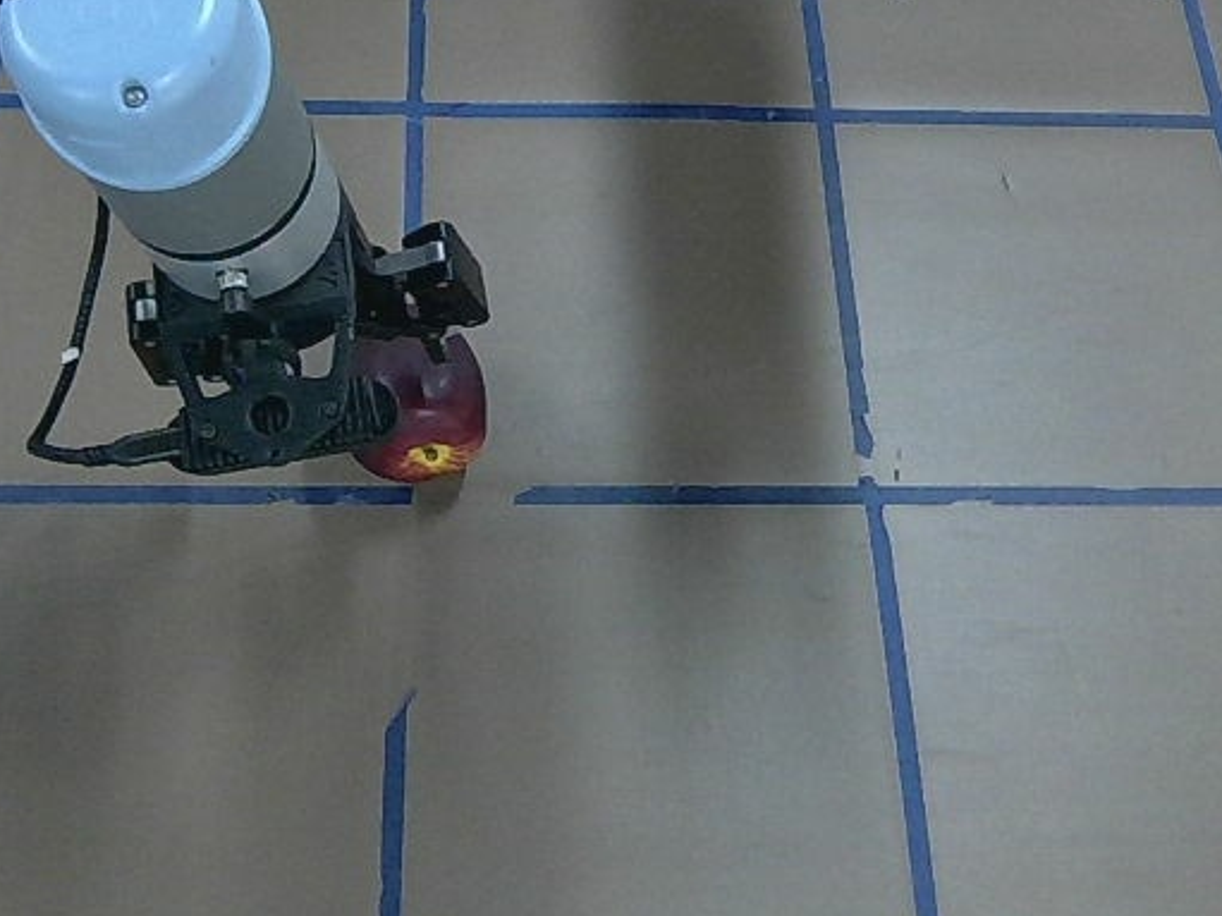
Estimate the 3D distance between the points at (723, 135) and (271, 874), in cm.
47.0
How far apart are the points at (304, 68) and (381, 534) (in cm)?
29.4
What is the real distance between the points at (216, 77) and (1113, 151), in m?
0.651
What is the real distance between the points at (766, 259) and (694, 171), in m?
0.068
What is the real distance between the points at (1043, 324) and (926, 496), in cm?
12.7
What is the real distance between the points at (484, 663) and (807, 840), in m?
0.172
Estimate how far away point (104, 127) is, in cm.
49.3
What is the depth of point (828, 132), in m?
0.983
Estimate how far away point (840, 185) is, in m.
0.959
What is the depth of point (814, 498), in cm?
86.1
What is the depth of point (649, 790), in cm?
78.6
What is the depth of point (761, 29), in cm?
101.2
